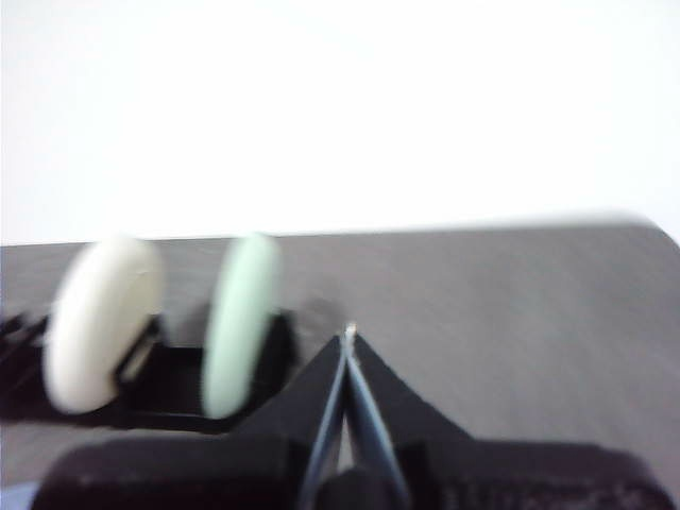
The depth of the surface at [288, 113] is 76.3cm.
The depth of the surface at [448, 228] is 82.5cm.
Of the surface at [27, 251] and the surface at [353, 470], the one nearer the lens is the surface at [353, 470].
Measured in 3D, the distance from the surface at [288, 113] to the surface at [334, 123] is 7.4cm.
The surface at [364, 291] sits 69.4cm from the camera.
